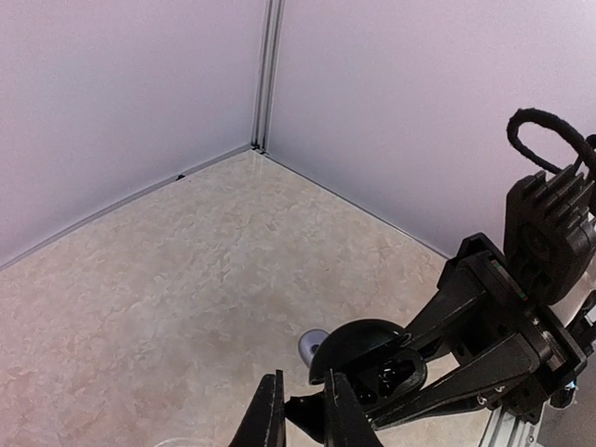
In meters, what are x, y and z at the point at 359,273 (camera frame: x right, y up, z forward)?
(0.100, -0.080, 0.530)

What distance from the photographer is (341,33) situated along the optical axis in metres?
0.591

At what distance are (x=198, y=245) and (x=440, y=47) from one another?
0.542 meters

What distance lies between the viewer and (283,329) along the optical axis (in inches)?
16.89

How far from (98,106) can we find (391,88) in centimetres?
53.9

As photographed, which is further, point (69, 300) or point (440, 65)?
point (440, 65)

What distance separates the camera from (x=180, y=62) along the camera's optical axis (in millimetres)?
557

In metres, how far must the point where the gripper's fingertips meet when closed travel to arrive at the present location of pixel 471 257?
0.113

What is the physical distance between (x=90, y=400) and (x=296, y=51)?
2.460 feet

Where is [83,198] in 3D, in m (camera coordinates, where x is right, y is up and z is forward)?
(-0.407, 0.048, 0.529)

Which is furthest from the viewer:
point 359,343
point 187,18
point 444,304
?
point 187,18

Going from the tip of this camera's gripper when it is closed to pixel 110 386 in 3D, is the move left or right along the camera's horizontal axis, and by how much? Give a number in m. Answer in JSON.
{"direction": "left", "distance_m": 0.229}

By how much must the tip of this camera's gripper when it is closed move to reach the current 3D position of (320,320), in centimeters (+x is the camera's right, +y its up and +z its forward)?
(2.9, -8.4, 35.3)

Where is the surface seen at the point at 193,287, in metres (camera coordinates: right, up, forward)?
(-0.154, -0.092, 0.458)

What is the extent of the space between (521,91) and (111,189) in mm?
768

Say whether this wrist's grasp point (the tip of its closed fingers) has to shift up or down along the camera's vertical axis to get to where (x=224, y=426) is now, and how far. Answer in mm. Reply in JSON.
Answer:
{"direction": "down", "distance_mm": 175}

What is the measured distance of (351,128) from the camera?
68.4 centimetres

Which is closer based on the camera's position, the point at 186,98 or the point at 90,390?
the point at 90,390

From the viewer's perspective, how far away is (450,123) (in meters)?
0.540

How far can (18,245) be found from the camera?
1.449 feet

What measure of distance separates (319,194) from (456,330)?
548 millimetres

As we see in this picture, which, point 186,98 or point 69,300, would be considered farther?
point 186,98

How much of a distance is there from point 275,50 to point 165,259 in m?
0.535

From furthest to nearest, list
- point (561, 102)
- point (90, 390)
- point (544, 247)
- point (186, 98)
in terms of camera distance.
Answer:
point (186, 98) > point (561, 102) > point (90, 390) > point (544, 247)

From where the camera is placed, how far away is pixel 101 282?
43.1 centimetres

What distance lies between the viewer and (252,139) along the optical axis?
2.795ft

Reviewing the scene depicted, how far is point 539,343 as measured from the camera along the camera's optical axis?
0.371 ft
